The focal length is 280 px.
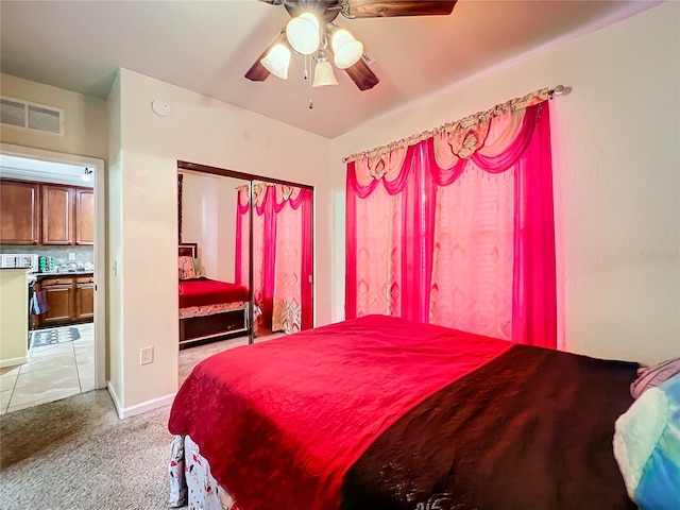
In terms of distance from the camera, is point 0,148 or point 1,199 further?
point 1,199

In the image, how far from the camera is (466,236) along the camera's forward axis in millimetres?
2219

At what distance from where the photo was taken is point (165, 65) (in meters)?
2.07

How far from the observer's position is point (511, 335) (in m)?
1.98

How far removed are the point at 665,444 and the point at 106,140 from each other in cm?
372

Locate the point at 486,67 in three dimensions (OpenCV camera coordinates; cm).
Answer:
(110, -141, 211)

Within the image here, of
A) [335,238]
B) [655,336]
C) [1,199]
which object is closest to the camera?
[655,336]

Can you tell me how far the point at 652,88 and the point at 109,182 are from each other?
3.91m

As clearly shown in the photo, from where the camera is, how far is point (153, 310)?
7.30 ft

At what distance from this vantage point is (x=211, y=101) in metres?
2.53

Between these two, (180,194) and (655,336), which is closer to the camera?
(655,336)

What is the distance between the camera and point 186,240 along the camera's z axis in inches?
98.7

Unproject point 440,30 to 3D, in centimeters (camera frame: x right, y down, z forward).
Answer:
(62, -139, 174)

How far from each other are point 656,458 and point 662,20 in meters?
2.22

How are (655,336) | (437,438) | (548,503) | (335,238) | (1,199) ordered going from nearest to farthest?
1. (548,503)
2. (437,438)
3. (655,336)
4. (335,238)
5. (1,199)

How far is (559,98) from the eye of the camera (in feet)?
6.08

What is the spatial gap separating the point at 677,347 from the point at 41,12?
396 cm

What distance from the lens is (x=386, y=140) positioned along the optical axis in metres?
2.89

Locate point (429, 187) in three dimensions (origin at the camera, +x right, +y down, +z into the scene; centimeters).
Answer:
(78, -59, 246)

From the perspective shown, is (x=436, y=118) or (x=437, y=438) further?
(x=436, y=118)

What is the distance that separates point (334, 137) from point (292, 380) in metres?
3.10

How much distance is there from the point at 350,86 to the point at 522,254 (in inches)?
74.2

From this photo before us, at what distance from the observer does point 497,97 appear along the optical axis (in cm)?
213
